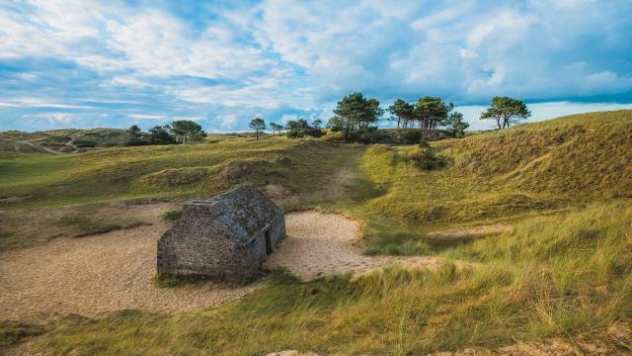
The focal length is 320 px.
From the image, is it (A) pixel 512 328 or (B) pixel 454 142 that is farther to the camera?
(B) pixel 454 142

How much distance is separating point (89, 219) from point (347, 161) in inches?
1546

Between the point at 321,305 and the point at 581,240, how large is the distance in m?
10.8

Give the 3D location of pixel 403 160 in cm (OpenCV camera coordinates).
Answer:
(1344, -266, 4956)

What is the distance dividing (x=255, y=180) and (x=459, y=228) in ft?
79.0

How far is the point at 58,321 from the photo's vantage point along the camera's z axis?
14000 mm

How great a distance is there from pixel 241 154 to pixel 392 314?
49.0 m

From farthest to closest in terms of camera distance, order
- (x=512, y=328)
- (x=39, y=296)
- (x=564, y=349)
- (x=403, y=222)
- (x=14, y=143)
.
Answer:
(x=14, y=143)
(x=403, y=222)
(x=39, y=296)
(x=512, y=328)
(x=564, y=349)

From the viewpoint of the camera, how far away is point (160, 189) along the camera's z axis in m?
38.1

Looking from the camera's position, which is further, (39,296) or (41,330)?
(39,296)

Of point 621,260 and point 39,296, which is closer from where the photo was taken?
point 621,260

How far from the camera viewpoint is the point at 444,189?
37281 millimetres

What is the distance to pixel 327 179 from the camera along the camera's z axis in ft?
147

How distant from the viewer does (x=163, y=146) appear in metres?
61.6

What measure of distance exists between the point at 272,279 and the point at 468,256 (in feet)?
35.1

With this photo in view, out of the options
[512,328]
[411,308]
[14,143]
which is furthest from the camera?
[14,143]

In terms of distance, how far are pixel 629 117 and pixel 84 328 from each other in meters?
54.5

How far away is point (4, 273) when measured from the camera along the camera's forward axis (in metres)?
19.6

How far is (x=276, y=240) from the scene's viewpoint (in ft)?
79.5

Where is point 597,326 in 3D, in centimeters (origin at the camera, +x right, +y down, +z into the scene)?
(439, 231, 502)

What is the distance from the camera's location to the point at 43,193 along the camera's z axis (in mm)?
33969

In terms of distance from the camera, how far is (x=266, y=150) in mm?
55531

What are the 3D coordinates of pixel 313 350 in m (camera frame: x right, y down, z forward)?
(-0.05, 3.38, 6.31)
